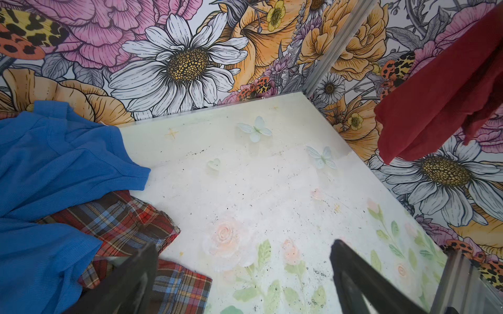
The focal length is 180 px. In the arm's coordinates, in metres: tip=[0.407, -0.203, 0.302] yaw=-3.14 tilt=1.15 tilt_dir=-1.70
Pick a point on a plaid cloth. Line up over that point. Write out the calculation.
Plaid cloth: pixel (124, 221)
Spot straight below the gripper: (197, 284)
Error right in the image ~ -0.139 m
Error up in the image ~ 0.082 m
Image right, in the arm's axes = (cos(yaw), sin(yaw)) = (cos(-3.14), sin(-3.14)) = (-1.000, -0.002)
Image up, in the arm's axes = (-sin(yaw), cos(yaw)) = (0.002, -1.000)
Move = error right * image right + error up * image up = -0.139 * (-1.000, -0.002) + 0.082 * (0.002, -1.000) = (0.139, -0.082) m
Goal = tip + move = (0.407, -0.203) + (0.139, -0.082) = (0.546, -0.285) m
Length of the move = sqrt(0.139**2 + (-0.082)**2) = 0.161 m
Already lined up (within 0.02 m)? 0.161 >= 0.02, so no
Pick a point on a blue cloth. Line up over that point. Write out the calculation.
Blue cloth: pixel (65, 161)
Spot straight below the gripper: (197, 284)
Error right in the image ~ -0.233 m
Error up in the image ~ 0.143 m
Image right, in the arm's axes = (cos(yaw), sin(yaw)) = (cos(-3.14), sin(-3.14)) = (-1.000, -0.002)
Image up, in the arm's axes = (-sin(yaw), cos(yaw)) = (0.002, -1.000)
Move = error right * image right + error up * image up = -0.233 * (-1.000, -0.002) + 0.143 * (0.002, -1.000) = (0.233, -0.143) m
Goal = tip + move = (0.407, -0.203) + (0.233, -0.143) = (0.640, -0.346) m
Length of the move = sqrt(0.233**2 + (-0.143)**2) = 0.273 m
Already lined up (within 0.02 m)? 0.273 >= 0.02, so no
